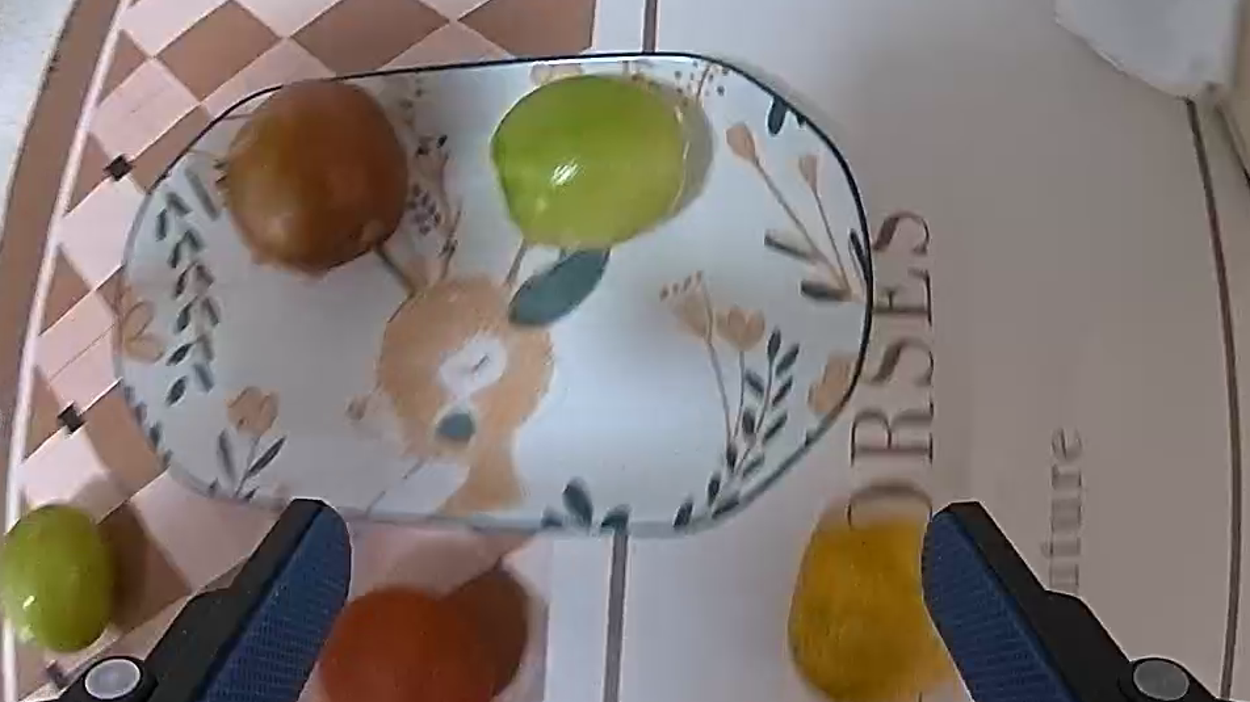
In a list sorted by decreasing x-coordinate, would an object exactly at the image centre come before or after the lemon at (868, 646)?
After.

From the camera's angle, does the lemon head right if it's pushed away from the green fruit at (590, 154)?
Yes.

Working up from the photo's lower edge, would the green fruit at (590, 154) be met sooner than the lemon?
No.

